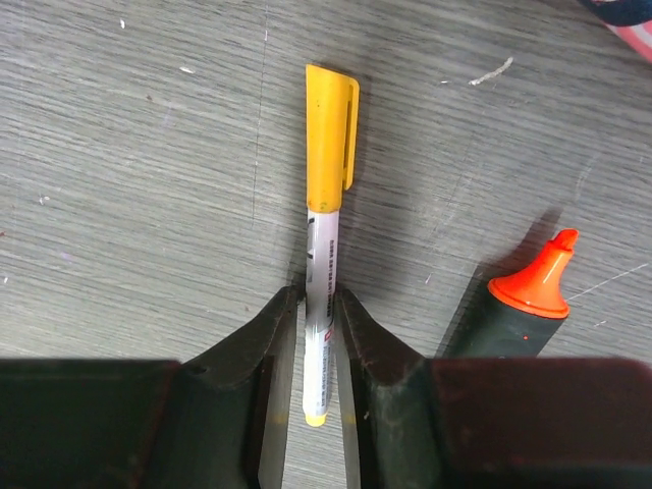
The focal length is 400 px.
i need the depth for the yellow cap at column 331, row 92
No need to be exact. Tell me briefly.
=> Somewhere near 11 cm.
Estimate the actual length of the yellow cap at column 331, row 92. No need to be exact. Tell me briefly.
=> Around 4 cm long.
